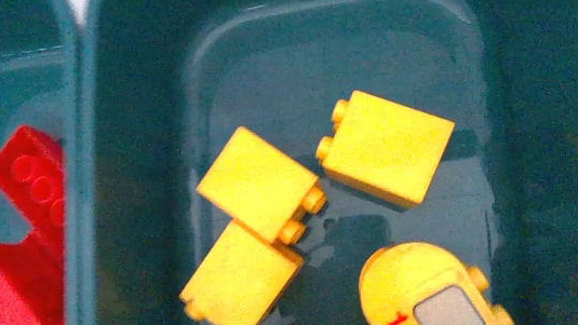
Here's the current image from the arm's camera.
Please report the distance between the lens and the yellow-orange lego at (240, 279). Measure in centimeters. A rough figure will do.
Approximately 17 centimeters.
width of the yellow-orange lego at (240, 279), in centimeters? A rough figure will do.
Approximately 3 centimeters.
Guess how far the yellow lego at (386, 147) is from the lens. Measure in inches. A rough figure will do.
Approximately 6 inches.
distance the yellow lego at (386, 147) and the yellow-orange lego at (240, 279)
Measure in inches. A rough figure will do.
Approximately 3 inches.
